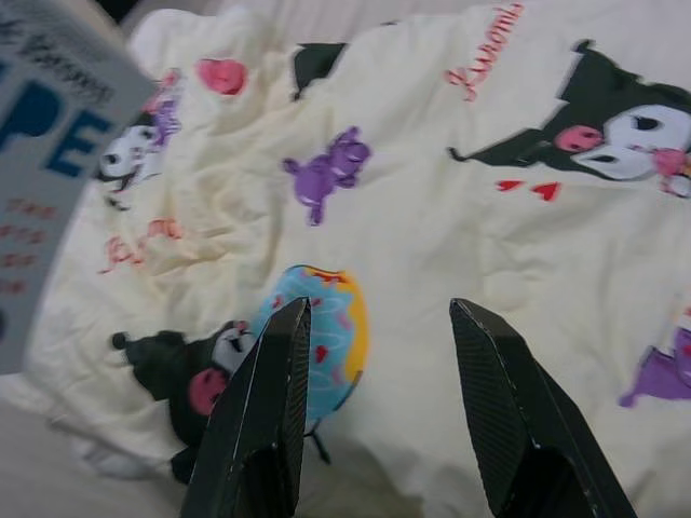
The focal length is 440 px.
Q1. Estimate depth: the point at <261, 119>.
(A) 595 millimetres
(B) 1238 millimetres
A1. (A) 595 millimetres

Q2. does the camera sit more than 600 millimetres from the point at <141, 251>
(A) No
(B) Yes
A2. (A) No

Q3. The point at <66, 85> and the point at <336, 244>: distance?
(A) 258 millimetres
(B) 132 millimetres
A3. (A) 258 millimetres

Q4. Along the viewing direction, how far away is the point at <281, 220>?
(A) 469 millimetres
(B) 932 millimetres
(C) 1853 millimetres
(D) 236 millimetres
A4. (A) 469 millimetres

Q5. Can you tell how far the point at <336, 244> is from the camera?
(A) 428 millimetres
(B) 265 millimetres
A5. (A) 428 millimetres

